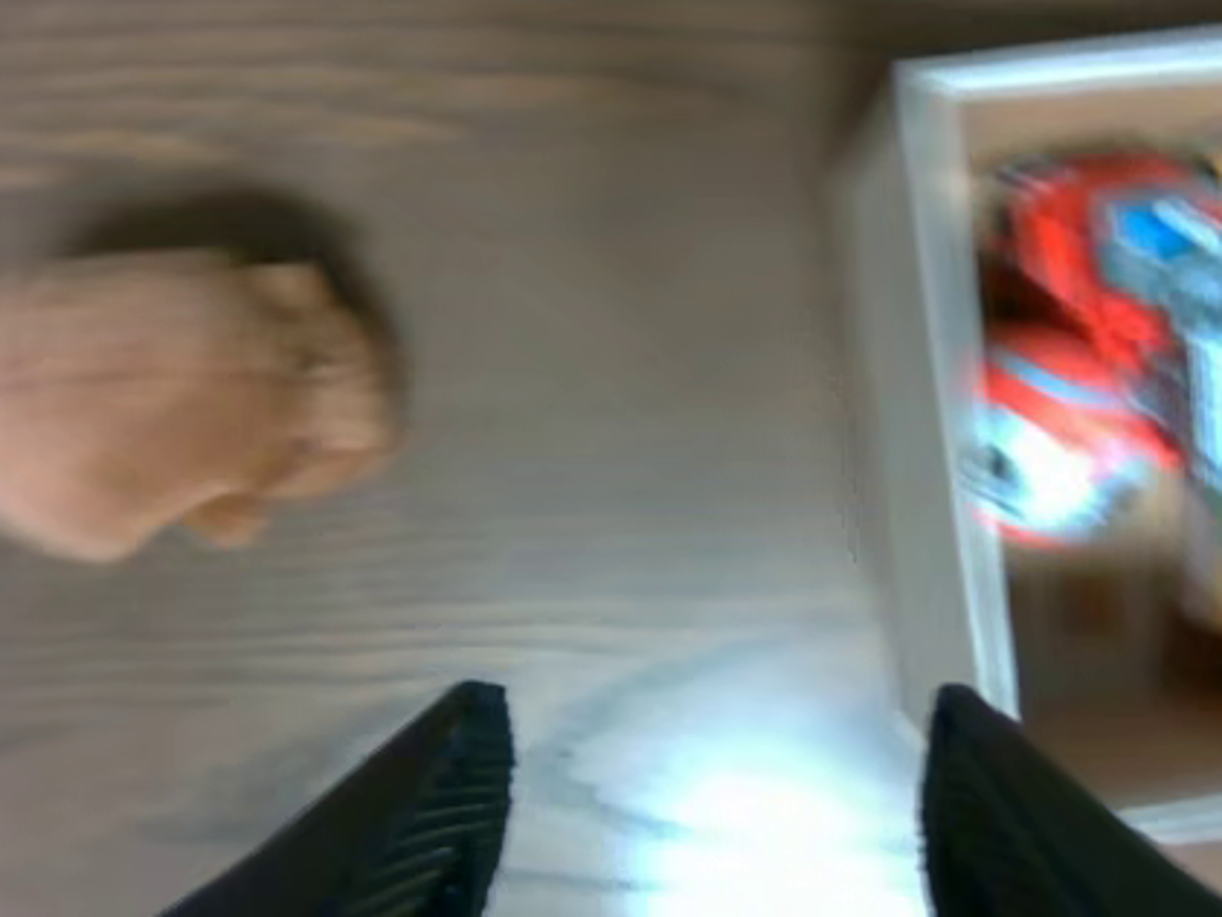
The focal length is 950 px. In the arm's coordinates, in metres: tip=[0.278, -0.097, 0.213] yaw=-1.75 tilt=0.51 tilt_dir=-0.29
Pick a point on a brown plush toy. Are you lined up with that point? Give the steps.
Brown plush toy: at (155, 381)
Where the gripper would land: (654, 530)
Error right in the image ≈ -0.124 m
Error up in the image ≈ 0.043 m
Image right, in the arm's axes = (cos(yaw), sin(yaw)) = (cos(-1.75), sin(-1.75)) = (-0.178, -0.984)
Image up, in the arm's axes = (-sin(yaw), cos(yaw)) = (0.984, -0.178)
Move = error right × image right + error up × image up = -0.124 × (-0.178, -0.984) + 0.043 × (0.984, -0.178) = (0.064, 0.114) m
Goal = tip + move = (0.278, -0.097) + (0.064, 0.114) = (0.342, 0.017) m
Distance to move = √(0.064² + 0.114²) = 0.131 m
Lined up (within 0.02 m)? 0.131 ≥ 0.02, so no
